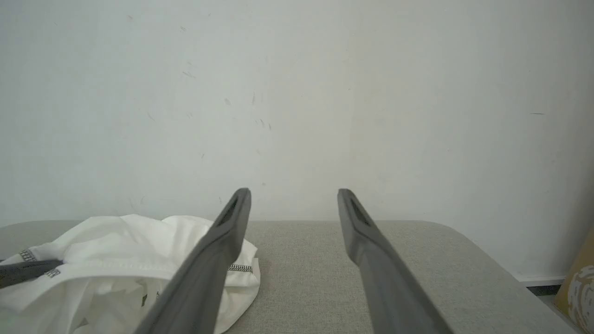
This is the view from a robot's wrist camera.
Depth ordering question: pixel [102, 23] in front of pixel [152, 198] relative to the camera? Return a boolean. True
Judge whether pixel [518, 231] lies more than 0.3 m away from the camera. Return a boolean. True
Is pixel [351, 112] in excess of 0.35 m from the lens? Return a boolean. True
